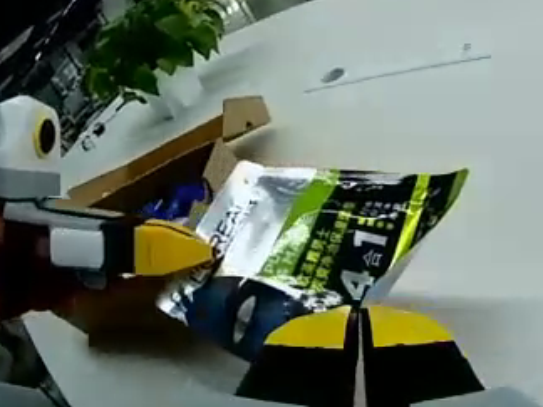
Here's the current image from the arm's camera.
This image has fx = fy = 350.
Tell which is farther away: the point at (495, 10) or the point at (434, 233). Reply in plain English. Answer: The point at (495, 10).
In terms of distance to the camera, which is greater: the point at (181, 66) or the point at (242, 34)? Reply in plain English. Answer: It would be the point at (242, 34).
Tell which is farther away: the point at (114, 357) or the point at (481, 287). Reply in plain English. Answer: Probably the point at (114, 357).
Find the distance between the point at (341, 247) and the camera. Give it in inches. Reply in plain English. Answer: It's roughly 6.7 in from the lens.
How far is the point at (481, 287) to the point at (341, 247), in inches? Reply in plain English. Answer: Looks like 4.5 in.
